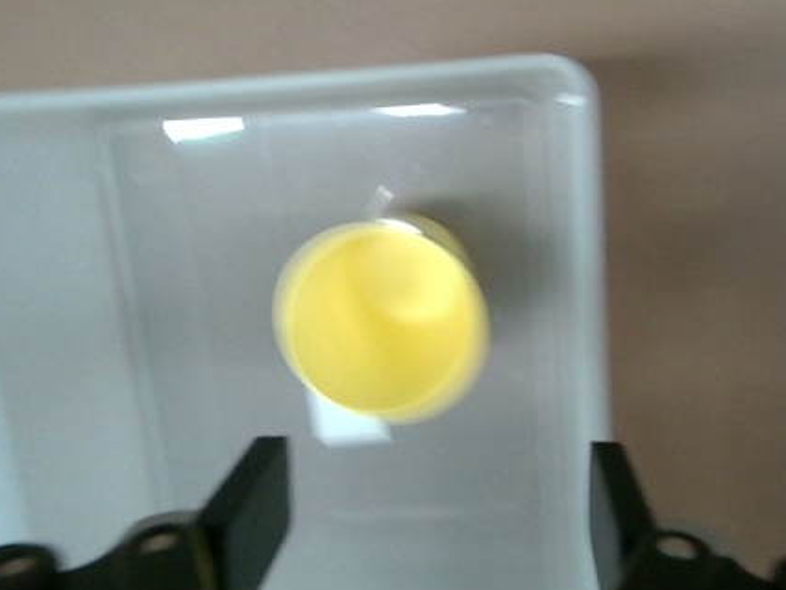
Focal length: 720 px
Shift the hand to face the yellow cup near [378, 302]: how much over and up or down, in meters? left by 0.041 and up by 0.010
The yellow cup near [378, 302] — depth, in meters? Digits only. 0.343
